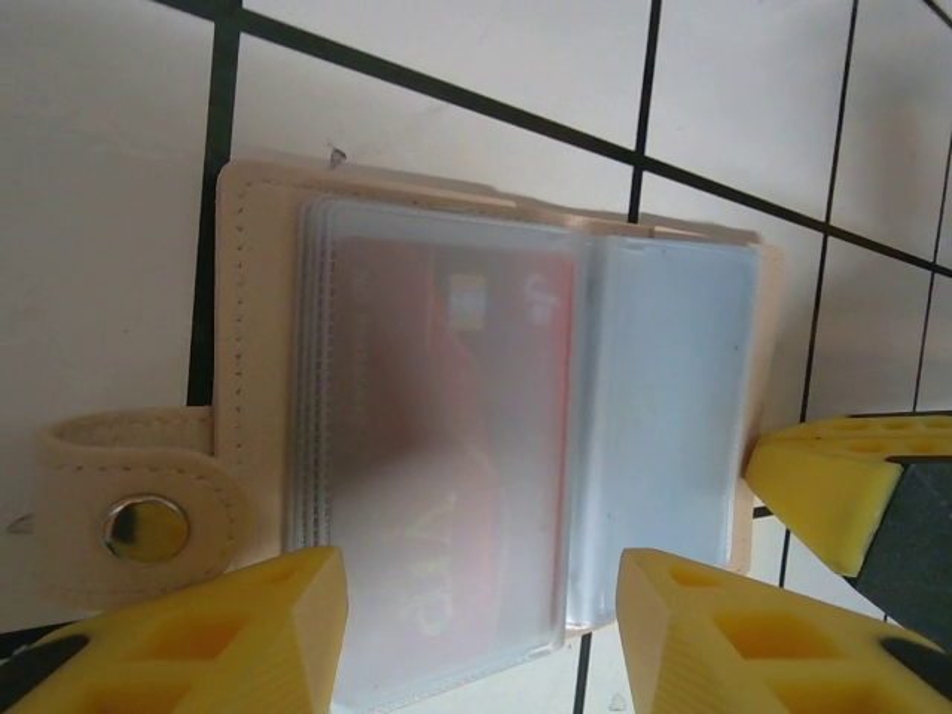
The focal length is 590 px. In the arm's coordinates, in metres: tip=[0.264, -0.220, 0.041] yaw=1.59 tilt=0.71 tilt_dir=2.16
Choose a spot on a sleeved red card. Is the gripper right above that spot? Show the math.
Sleeved red card: at (448, 448)
Where the gripper would land: (408, 528)
Offset right in the image ≈ 0.009 m
Offset up in the image ≈ 0.015 m
Image right, in the arm's axes = (cos(yaw), sin(yaw)) = (cos(1.59), sin(1.59)) = (-0.019, 1.000)
Image up, in the arm's axes = (-sin(yaw), cos(yaw)) = (-1.000, -0.019)
Move = offset right · image right + offset up · image up = 0.009 · (-0.019, 1.000) + 0.015 · (-1.000, -0.019) = (-0.015, 0.009) m
Target = tip + move = (0.264, -0.220) + (-0.015, 0.009) = (0.249, -0.211) m
Length of the move = √((-0.015)² + 0.009²) = 0.017 m
Lined up (within 0.02 m)? 0.017 < 0.02, so yes
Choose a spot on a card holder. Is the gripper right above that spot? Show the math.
Card holder: at (662, 403)
Where the gripper would land: (408, 528)
Offset right in the image ≈ 0.073 m
Offset up in the image ≈ 0.018 m
Image right, in the arm's axes = (cos(yaw), sin(yaw)) = (cos(1.59), sin(1.59)) = (-0.019, 1.000)
Image up, in the arm's axes = (-sin(yaw), cos(yaw)) = (-1.000, -0.019)
Move = offset right · image right + offset up · image up = 0.073 · (-0.019, 1.000) + 0.018 · (-1.000, -0.019) = (-0.019, 0.073) m
Target = tip + move = (0.264, -0.220) + (-0.019, 0.073) = (0.245, -0.147) m
Length of the move = √((-0.019)² + 0.073²) = 0.075 m
Lined up (within 0.02 m)? 0.075 ≥ 0.02, so no
